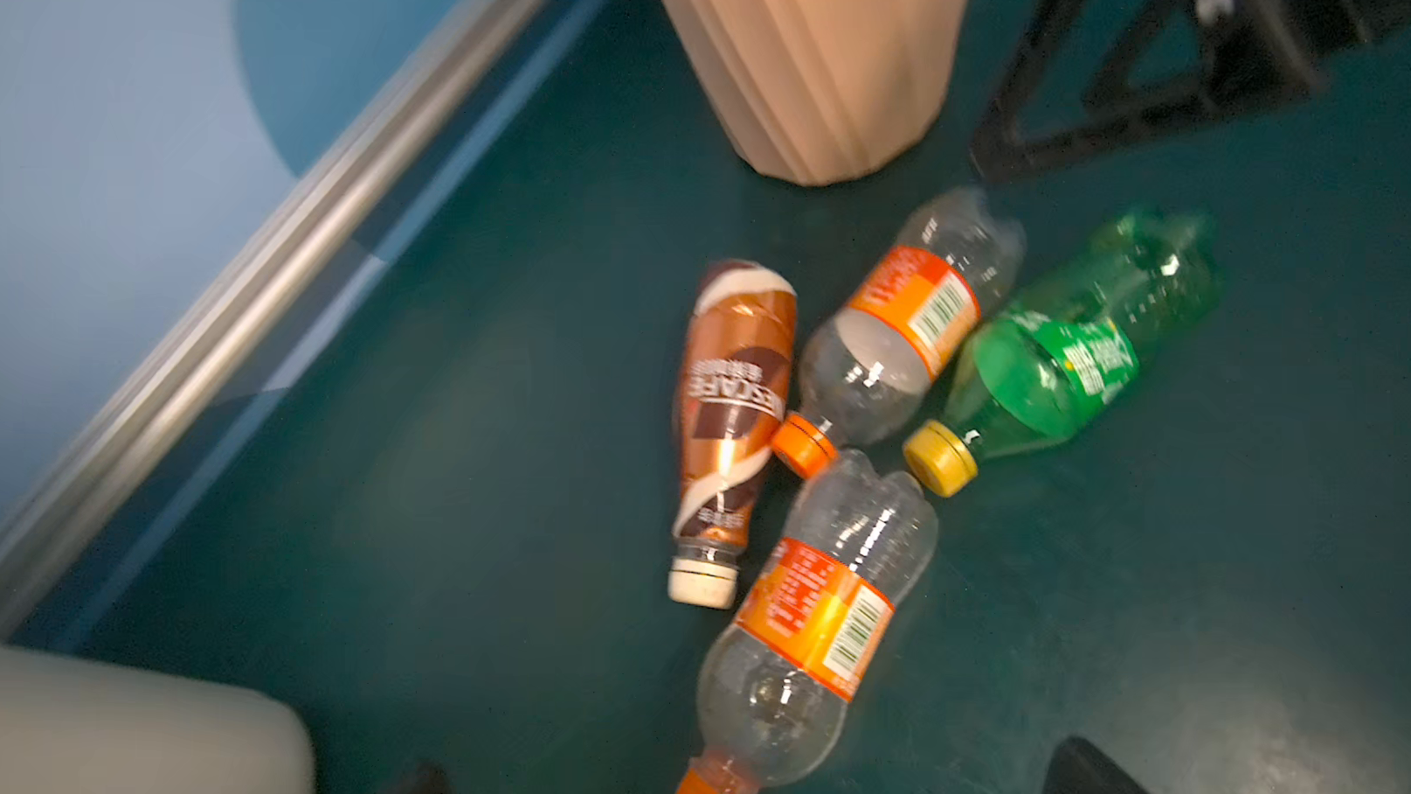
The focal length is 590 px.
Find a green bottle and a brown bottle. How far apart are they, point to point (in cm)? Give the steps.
Green bottle: pixel (1044, 366), depth ≈ 25.3 cm
Brown bottle: pixel (736, 366), depth ≈ 28.8 cm
Difference in the image plane ≈ 13.3 cm
Depth difference = 28.8 - 25.3 = 3.5 cm
Total distance = √(difference in the image plane² + depth difference²) = √(13.3² + 3.5²) = 13.8 cm
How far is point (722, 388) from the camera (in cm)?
28.7
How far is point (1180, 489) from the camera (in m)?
0.27
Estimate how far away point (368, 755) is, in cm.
31.6
